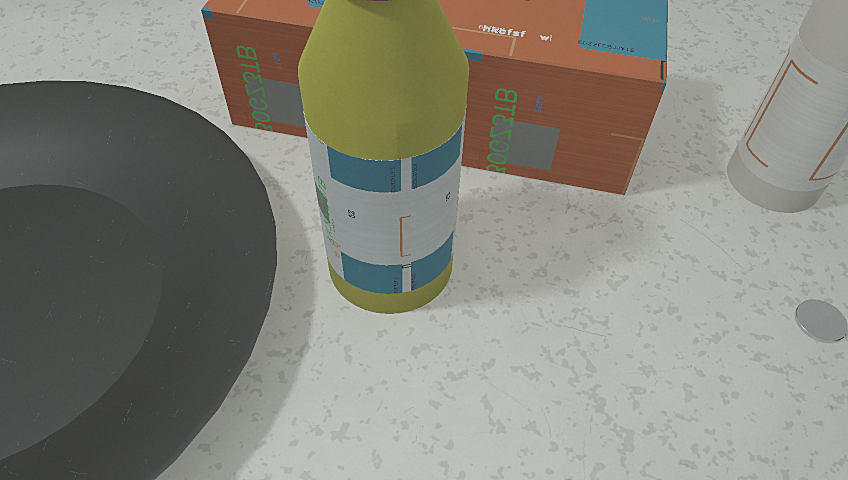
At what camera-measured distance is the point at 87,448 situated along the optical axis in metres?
0.230

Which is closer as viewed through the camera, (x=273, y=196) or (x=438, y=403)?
(x=438, y=403)

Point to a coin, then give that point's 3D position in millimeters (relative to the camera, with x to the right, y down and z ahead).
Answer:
(821, 321), at (163, 33, 276)

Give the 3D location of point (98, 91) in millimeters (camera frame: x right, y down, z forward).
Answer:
(-157, -72, 325)

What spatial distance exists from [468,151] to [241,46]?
0.114 metres

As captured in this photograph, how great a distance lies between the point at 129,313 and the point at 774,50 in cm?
37.3

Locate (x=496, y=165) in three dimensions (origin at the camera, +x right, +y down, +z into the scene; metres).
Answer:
(0.035, -0.036, 0.324)

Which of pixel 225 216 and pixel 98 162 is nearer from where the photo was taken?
pixel 225 216

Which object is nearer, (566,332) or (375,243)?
(375,243)

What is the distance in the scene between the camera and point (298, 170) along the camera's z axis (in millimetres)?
327

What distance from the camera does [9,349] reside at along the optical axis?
0.851 feet

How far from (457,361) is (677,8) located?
286mm

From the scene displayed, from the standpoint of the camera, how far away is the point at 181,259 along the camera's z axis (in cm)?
28.4

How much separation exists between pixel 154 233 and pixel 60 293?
0.144 feet

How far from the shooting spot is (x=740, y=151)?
0.317 meters

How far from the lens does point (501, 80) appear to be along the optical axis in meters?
0.285

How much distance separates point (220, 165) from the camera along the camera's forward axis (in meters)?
0.299

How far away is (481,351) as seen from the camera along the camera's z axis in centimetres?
26.7
